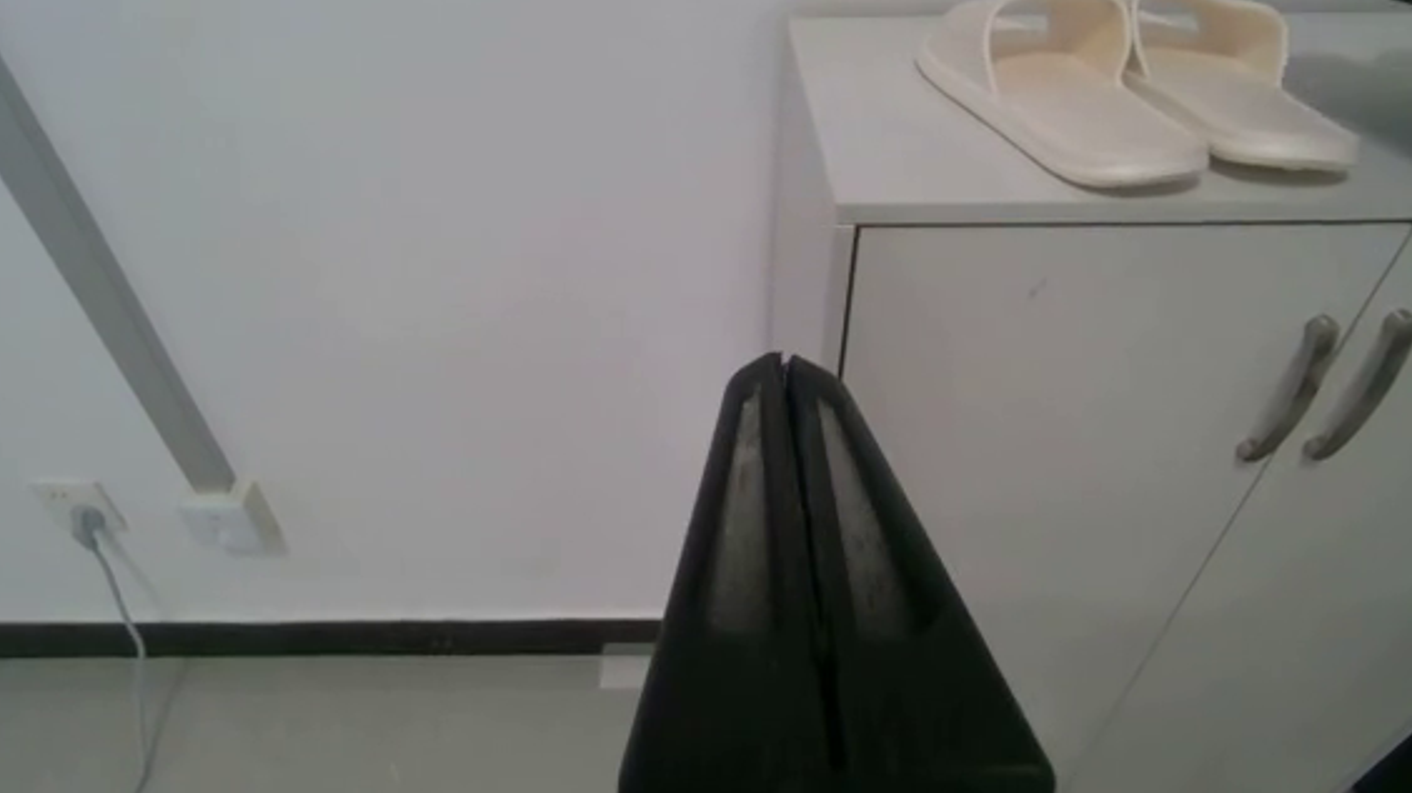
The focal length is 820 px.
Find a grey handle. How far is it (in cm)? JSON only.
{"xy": [1398, 336], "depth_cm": 41.9}
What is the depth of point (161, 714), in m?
1.04
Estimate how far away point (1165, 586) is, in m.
0.57
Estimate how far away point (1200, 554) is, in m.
0.54
